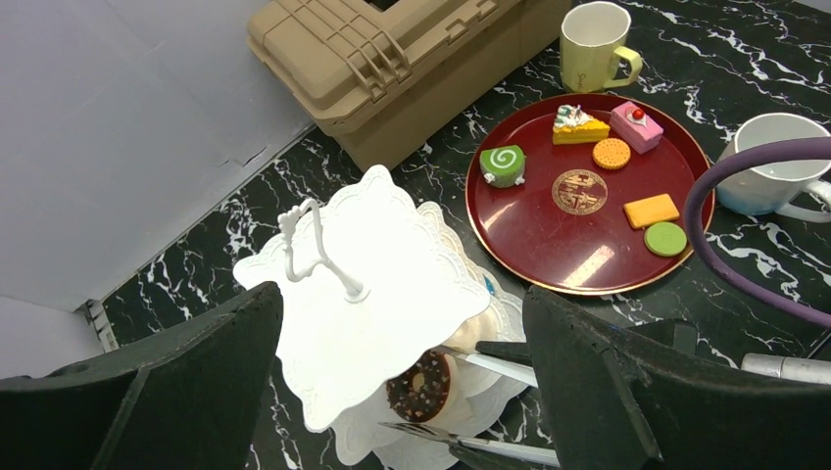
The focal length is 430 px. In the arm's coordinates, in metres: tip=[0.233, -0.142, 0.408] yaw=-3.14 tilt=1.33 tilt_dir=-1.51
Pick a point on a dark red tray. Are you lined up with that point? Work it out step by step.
Dark red tray: pixel (578, 254)
Going straight down, the gripper lands at: (480, 394)
Gap right in the picture ~ 0.134 m
Gap up in the picture ~ 0.167 m
Picture right, in the arm's axes = (cos(yaw), sin(yaw)) = (cos(-3.14), sin(-3.14)) = (-1.000, -0.002)
Picture up, in the arm's axes = (-sin(yaw), cos(yaw)) = (0.002, -1.000)
Move = gap right * picture right + gap up * picture up = 0.134 * (-1.000, -0.002) + 0.167 * (0.002, -1.000) = (-0.134, -0.167) m
Target = tip + move = (0.233, -0.142) + (-0.134, -0.167) = (0.099, -0.309) m
Distance to move = sqrt((-0.134)**2 + (-0.167)**2) = 0.214 m
Lined up (within 0.02 m)? 0.214 >= 0.02, so no
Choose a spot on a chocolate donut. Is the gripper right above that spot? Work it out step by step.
Chocolate donut: pixel (419, 387)
Going straight down, the gripper lands at: (480, 394)
Gap right in the picture ~ -0.042 m
Gap up in the picture ~ -0.005 m
Picture right, in the arm's axes = (cos(yaw), sin(yaw)) = (cos(-3.14), sin(-3.14)) = (-1.000, -0.002)
Picture up, in the arm's axes = (-sin(yaw), cos(yaw)) = (0.002, -1.000)
Move = gap right * picture right + gap up * picture up = -0.042 * (-1.000, -0.002) + (-0.005) * (0.002, -1.000) = (0.042, 0.005) m
Target = tip + move = (0.233, -0.142) + (0.042, 0.005) = (0.275, -0.137) m
Distance to move = sqrt(0.042**2 + 0.005**2) = 0.042 m
Lined up (within 0.02 m)? 0.042 >= 0.02, so no
